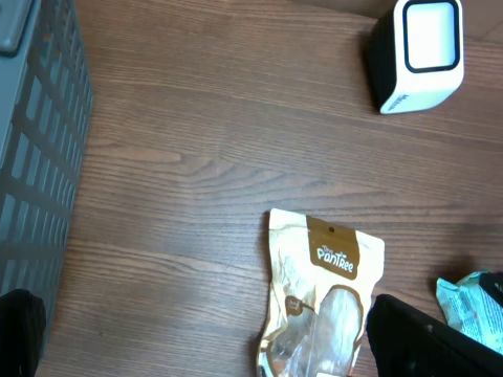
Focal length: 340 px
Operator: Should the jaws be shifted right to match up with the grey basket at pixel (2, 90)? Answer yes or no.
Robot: no
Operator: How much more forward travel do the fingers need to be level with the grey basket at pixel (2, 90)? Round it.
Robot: 9 centimeters
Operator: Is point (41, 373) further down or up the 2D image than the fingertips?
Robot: down
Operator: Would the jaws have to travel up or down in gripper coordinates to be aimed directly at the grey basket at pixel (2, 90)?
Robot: up
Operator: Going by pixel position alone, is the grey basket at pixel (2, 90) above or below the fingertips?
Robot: above
